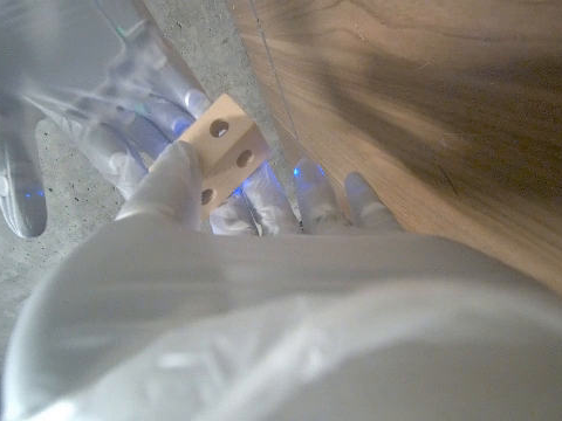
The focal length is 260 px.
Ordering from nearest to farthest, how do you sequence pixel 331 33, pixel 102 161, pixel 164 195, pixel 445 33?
1. pixel 164 195
2. pixel 445 33
3. pixel 102 161
4. pixel 331 33

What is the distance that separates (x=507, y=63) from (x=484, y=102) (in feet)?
0.062

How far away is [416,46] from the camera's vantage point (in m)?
0.149

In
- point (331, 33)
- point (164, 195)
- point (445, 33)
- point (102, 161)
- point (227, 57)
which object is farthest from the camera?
point (227, 57)

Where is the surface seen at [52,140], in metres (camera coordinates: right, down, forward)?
(-0.522, -0.145, 0.593)

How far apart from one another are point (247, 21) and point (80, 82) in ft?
1.312

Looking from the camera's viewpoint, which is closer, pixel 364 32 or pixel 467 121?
pixel 467 121

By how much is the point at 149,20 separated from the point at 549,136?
23.5cm

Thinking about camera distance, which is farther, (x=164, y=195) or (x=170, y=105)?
(x=170, y=105)

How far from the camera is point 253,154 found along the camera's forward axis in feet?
0.439

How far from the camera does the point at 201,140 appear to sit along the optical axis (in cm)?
12.6

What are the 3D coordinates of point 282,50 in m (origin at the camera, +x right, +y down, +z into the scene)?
(0.002, -0.204, 0.367)

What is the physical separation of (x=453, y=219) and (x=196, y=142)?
17.7 cm

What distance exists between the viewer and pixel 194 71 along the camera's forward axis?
2.025 ft

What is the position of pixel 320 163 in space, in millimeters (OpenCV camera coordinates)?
(67, -74, 450)

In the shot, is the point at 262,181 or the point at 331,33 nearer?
the point at 262,181

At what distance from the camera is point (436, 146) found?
0.556 feet

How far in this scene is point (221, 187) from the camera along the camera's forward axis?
0.133m

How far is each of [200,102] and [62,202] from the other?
0.687 m

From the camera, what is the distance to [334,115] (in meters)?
0.301

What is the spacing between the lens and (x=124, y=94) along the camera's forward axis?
184 mm

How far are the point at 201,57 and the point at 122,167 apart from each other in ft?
1.741

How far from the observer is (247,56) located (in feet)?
2.077
